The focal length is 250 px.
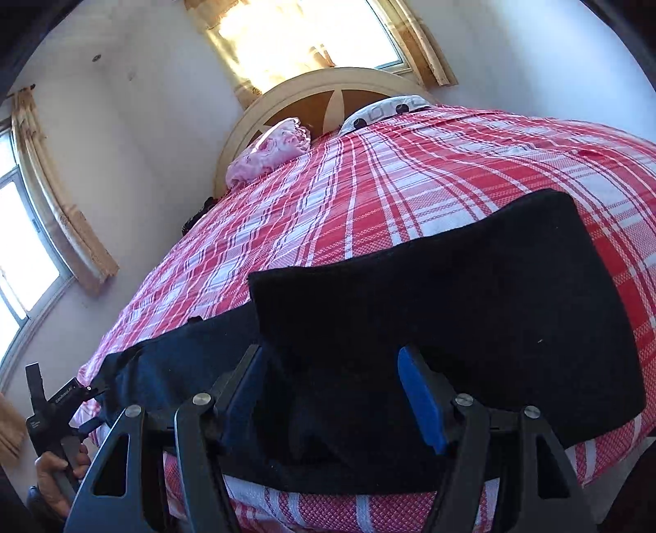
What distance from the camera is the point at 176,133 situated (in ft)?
5.05

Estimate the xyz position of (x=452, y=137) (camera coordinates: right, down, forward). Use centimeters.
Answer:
(28.8, -34.3, 47.2)

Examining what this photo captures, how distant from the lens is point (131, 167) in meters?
1.50

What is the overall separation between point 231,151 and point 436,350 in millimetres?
2054

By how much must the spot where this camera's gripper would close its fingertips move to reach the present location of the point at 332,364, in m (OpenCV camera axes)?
(0.000, 0.010, 0.009)

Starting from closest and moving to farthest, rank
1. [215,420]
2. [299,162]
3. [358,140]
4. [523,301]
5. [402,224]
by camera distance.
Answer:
[215,420] < [523,301] < [402,224] < [358,140] < [299,162]

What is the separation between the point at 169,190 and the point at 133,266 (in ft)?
2.75

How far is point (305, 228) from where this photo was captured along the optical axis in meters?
0.34

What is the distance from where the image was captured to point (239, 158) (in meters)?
1.36

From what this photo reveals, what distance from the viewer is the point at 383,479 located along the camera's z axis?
0.09 m

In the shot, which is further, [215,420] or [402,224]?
[402,224]

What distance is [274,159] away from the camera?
124.2 cm

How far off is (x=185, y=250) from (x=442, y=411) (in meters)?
0.86

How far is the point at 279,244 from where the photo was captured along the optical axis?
1.159 feet

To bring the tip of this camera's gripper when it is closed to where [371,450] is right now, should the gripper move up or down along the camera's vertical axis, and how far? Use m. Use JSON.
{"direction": "down", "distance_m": 0.046}

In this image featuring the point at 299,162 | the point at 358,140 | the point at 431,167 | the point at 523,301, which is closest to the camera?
the point at 523,301

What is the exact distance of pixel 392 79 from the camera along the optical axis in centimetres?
132.0

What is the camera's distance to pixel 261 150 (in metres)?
1.27

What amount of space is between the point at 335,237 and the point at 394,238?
0.225ft

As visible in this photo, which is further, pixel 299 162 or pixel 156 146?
pixel 156 146

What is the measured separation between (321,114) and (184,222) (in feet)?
5.00

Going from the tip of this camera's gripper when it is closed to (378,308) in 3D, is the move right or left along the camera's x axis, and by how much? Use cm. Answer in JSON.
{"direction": "right", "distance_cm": 2.6}

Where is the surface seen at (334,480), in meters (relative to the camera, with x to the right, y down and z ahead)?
(0.002, 0.101, 0.099)

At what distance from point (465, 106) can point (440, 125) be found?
1.31m

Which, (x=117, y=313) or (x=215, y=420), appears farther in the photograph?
(x=117, y=313)

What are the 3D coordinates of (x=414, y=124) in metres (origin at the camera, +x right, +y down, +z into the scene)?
(0.318, -0.596, 0.777)

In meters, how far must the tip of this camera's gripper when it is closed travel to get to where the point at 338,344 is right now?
0.01
